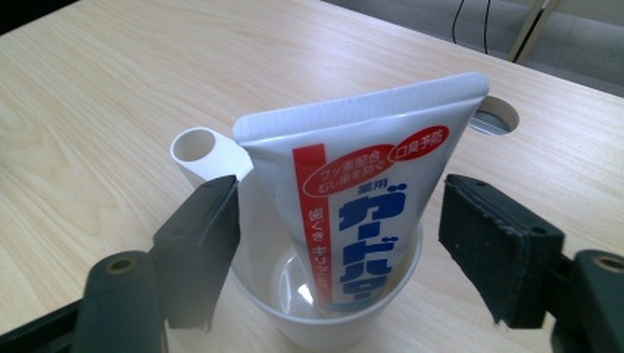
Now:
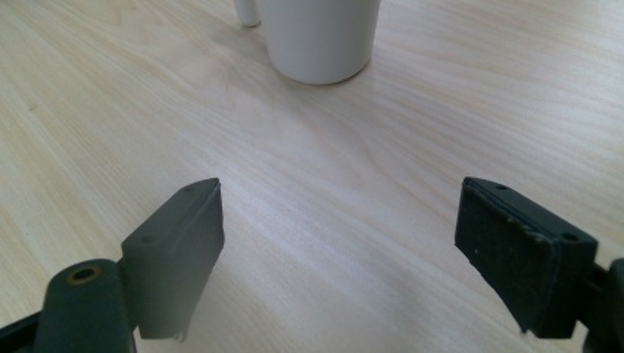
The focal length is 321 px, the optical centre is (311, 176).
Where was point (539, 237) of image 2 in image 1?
on the gripper
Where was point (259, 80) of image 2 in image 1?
[258, 332]
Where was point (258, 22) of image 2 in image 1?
hidden
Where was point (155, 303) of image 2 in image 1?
on the gripper
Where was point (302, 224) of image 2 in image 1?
out of view
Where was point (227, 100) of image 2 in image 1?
out of view
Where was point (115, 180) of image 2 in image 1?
out of view
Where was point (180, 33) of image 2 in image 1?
hidden
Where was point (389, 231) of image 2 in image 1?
out of view
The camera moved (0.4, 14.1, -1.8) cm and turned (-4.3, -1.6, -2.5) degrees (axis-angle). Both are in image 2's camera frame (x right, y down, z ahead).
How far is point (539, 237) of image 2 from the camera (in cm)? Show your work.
Same point in image 1: it moves with the camera, so can't triangulate
Depth ≈ 6.6 cm
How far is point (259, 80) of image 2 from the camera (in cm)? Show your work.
Same point in image 1: (258, 332)
Lens distortion: small
With the camera's turn undone = (258, 332) rotated by (4.3, 1.6, 2.5) degrees = (263, 300)
Disparity in y = 300 - 80 = 220 px
Pixels from centre = 300 - 176 = 124 px
Depth = (focal length × move down - pixels from centre × move ahead) / disparity = (321 × 14.1 - 124 × (-1.8)) / 220 = (4526.1 - (-223.2)) / 220 = 4749.3 / 220 = 21.6 cm
